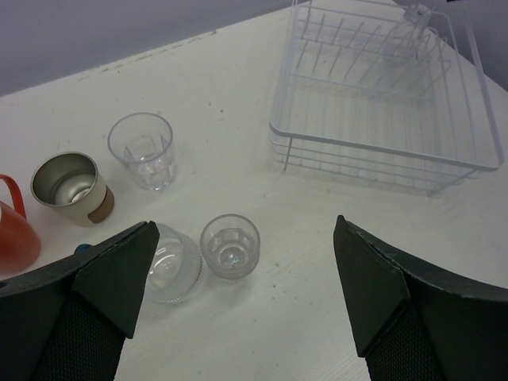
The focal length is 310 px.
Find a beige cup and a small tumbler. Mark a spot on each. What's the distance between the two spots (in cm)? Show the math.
Beige cup: pixel (67, 184), depth ≈ 42.6 cm
Small tumbler: pixel (140, 139), depth ≈ 44.8 cm
Offset in the image plane ≈ 11.4 cm
Depth offset = 44.8 - 42.6 = 2.2 cm
Distance = √(offset in the image plane² + depth offset²) = √(11.4² + 2.2²) = 11.6 cm
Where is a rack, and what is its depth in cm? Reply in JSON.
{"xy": [362, 111], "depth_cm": 56.6}
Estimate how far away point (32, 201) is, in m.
0.45
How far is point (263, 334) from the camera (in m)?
0.39
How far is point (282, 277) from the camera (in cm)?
42.0
